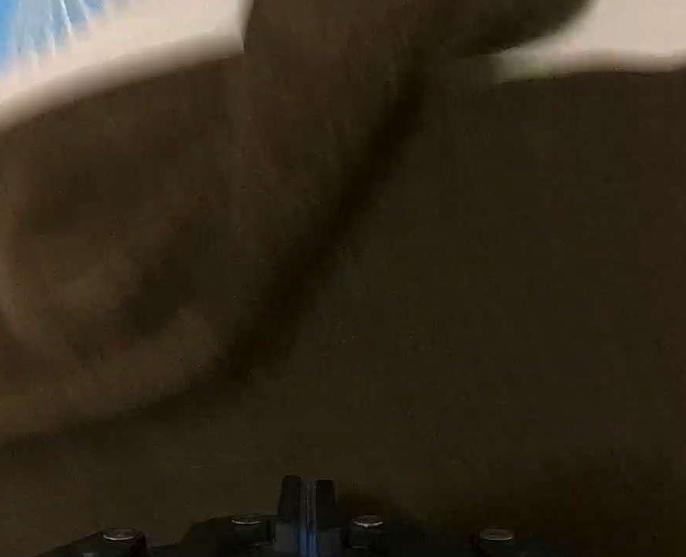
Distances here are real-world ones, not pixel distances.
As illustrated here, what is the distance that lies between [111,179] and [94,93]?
66 mm

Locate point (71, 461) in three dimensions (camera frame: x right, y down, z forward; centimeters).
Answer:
(-11.3, 7.4, 21.5)

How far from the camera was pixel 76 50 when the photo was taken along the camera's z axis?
0.302m

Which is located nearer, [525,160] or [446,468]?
[446,468]

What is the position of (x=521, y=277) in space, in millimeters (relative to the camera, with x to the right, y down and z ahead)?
(71, -2, 224)

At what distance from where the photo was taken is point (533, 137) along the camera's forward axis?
0.246 meters

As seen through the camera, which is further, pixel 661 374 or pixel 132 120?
pixel 132 120

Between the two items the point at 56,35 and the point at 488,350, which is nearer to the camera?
the point at 488,350

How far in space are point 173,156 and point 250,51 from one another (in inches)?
2.65

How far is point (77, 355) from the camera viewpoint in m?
0.223

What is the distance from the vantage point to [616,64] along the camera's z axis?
261 millimetres

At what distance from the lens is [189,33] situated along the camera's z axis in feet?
0.963

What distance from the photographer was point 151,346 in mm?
224

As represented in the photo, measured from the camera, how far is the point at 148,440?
0.215 m

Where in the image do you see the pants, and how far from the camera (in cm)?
(548, 269), 22.4 cm

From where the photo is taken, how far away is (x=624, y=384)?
204 millimetres

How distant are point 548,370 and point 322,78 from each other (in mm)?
158

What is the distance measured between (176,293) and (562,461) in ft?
0.540
